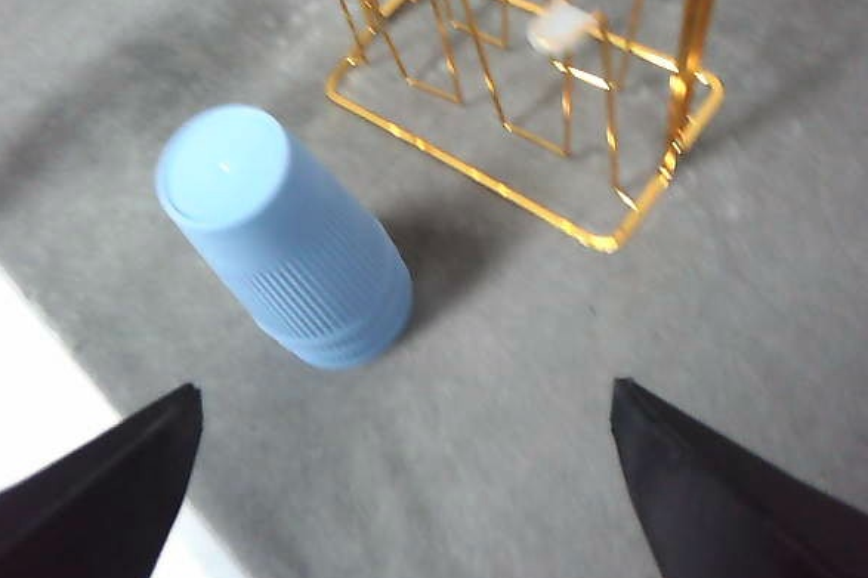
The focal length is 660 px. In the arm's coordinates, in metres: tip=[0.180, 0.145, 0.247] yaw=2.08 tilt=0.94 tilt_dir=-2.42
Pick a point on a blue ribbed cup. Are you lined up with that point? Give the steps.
Blue ribbed cup: at (311, 263)
Where the gripper would land if lowered straight down: (536, 550)
Error right in the image ~ -0.077 m
Error up in the image ~ 0.105 m
Image right, in the arm's axes = (cos(yaw), sin(yaw)) = (cos(2.08), sin(2.08)) = (-0.487, 0.873)
Image up, in the arm's axes = (-sin(yaw), cos(yaw)) = (-0.873, -0.487)
Move = error right * image right + error up * image up = -0.077 * (-0.487, 0.873) + 0.105 * (-0.873, -0.487) = (-0.054, -0.118) m
New position = tip + move = (0.180, 0.145) + (-0.054, -0.118) = (0.126, 0.027) m
Length of the move = sqrt((-0.054)**2 + (-0.118)**2) = 0.130 m
Lined up (within 0.02 m)? 0.130 >= 0.02, so no
